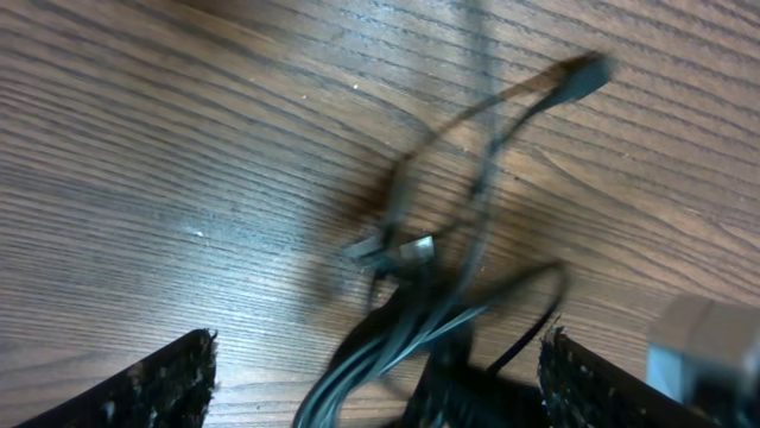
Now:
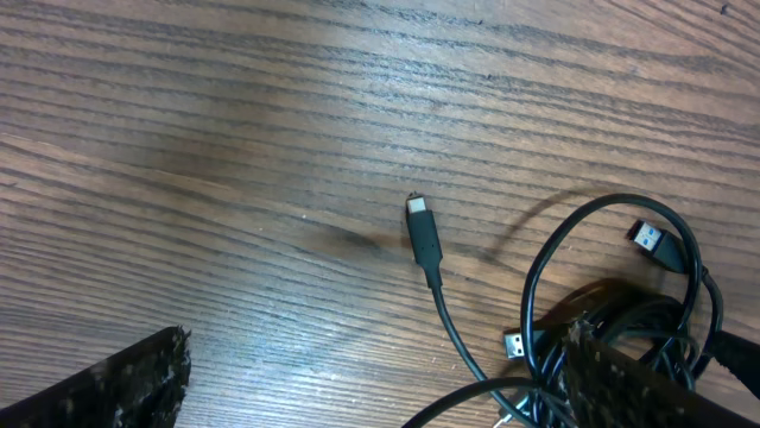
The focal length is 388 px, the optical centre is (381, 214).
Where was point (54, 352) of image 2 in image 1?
[60, 221]
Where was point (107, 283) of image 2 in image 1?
[119, 146]
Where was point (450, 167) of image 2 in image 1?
[528, 44]
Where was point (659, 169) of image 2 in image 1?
[744, 75]
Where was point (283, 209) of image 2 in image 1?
[332, 75]
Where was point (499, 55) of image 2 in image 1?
out of view
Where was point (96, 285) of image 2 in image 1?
[107, 148]
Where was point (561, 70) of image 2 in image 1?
out of view
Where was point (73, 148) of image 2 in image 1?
out of view
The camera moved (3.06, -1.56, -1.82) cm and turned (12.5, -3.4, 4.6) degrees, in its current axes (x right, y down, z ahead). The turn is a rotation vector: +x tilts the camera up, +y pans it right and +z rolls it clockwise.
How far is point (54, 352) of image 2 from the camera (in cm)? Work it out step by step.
Match in image 1: (60, 221)
Lens distortion: small
With the camera's turn undone = (60, 221) rotated by (-12.5, 3.4, -4.6) degrees = (92, 330)
Shift in x = 92 - 54 = 38 px
Pixels from centre = 92 - 381 = -289 px
Depth = (focal length * move right - pixels from centre * move ahead) / shift = (388 * 3.06 - (-289) * (-1.82)) / 38 = (1187.28 - 525.98) / 38 = 661.3 / 38 = 17.4 cm
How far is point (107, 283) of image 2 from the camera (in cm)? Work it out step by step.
Match in image 1: (119, 146)
Lens distortion: small
With the camera's turn undone = (119, 146) rotated by (-12.5, 3.4, -4.6) degrees = (152, 252)
Shift in x = 152 - 107 = 45 px
Pixels from centre = 152 - 381 = -229 px
Depth = (focal length * move right - pixels from centre * move ahead) / shift = (388 * 3.06 - (-229) * (-1.82)) / 45 = (1187.28 - 416.78) / 45 = 770.5 / 45 = 17.1 cm
